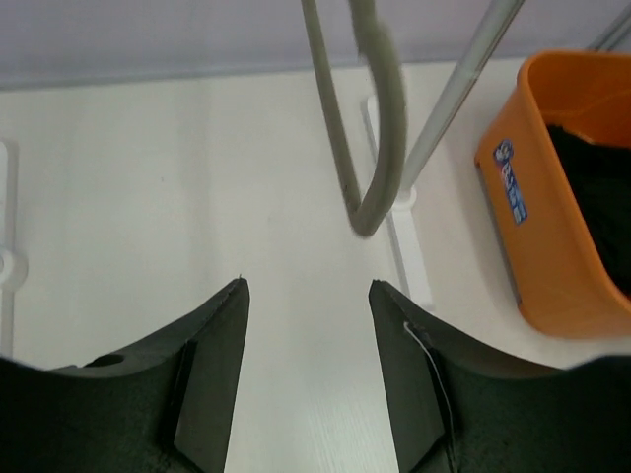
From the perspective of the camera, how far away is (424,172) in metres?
0.606

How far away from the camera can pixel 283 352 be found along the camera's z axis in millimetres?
465

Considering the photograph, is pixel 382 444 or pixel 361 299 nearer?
pixel 382 444

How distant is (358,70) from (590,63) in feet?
1.140

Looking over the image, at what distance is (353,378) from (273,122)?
0.397 metres

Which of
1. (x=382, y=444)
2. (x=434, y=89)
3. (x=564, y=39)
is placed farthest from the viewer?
(x=564, y=39)

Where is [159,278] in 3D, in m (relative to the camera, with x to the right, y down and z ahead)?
(-0.198, 0.048, 0.481)

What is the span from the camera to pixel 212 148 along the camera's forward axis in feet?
1.873

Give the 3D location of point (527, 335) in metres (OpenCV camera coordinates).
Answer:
(0.287, 0.130, 0.518)

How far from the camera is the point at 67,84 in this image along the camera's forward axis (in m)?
0.586

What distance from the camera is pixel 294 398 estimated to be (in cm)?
44.6

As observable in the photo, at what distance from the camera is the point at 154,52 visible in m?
0.592

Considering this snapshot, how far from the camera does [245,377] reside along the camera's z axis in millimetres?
447

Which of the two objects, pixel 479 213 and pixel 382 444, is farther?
pixel 479 213

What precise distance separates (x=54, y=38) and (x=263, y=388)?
1.831ft

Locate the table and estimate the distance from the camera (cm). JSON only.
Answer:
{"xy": [308, 286], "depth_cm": 50.4}

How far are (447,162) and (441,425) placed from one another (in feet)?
1.981

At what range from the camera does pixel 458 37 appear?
70.9 centimetres
